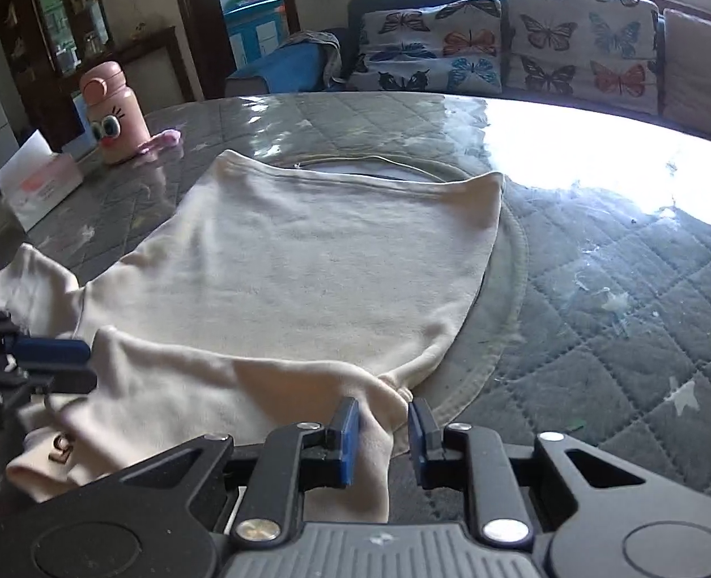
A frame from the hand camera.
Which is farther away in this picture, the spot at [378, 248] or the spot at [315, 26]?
the spot at [315, 26]
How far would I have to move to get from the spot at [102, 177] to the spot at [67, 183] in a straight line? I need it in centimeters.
6.0 centimetres
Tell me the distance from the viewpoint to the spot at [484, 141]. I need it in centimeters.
39.1 centimetres
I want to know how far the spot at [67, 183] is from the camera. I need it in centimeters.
50.1 centimetres
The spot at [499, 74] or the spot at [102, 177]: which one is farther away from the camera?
the spot at [499, 74]
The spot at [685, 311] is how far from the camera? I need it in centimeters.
20.4 centimetres
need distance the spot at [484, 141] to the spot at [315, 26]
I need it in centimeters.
199.2 centimetres
